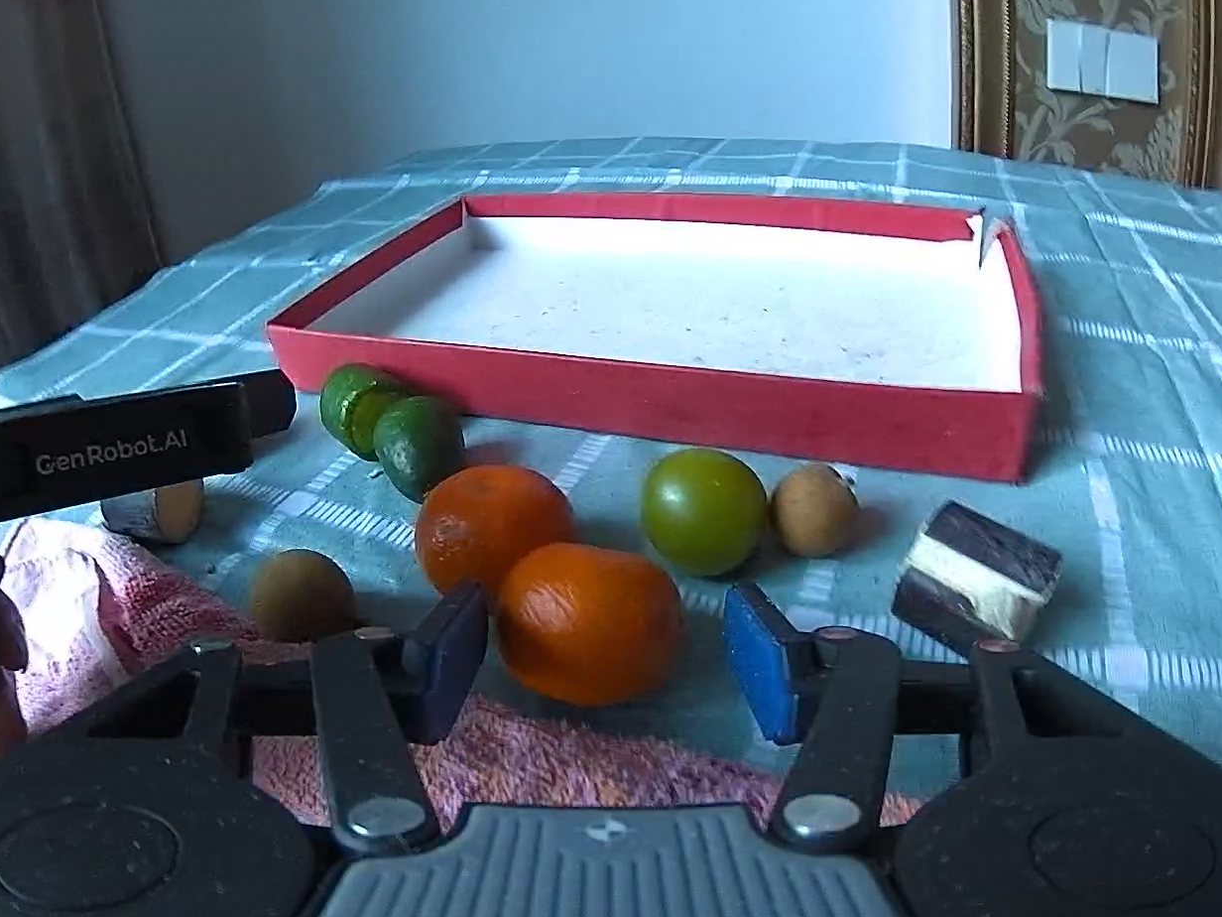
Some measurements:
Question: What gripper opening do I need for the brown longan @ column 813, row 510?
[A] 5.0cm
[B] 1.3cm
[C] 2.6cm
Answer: [C] 2.6cm

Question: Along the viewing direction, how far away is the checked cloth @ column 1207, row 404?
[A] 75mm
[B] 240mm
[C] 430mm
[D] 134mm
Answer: [B] 240mm

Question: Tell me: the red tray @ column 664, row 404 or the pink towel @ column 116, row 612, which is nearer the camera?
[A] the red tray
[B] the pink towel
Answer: [B] the pink towel

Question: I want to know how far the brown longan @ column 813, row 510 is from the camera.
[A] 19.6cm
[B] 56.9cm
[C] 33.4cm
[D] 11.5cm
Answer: [A] 19.6cm

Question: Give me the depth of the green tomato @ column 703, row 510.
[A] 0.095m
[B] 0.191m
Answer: [B] 0.191m

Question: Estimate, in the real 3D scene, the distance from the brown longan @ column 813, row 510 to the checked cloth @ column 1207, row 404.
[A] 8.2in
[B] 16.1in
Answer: [A] 8.2in

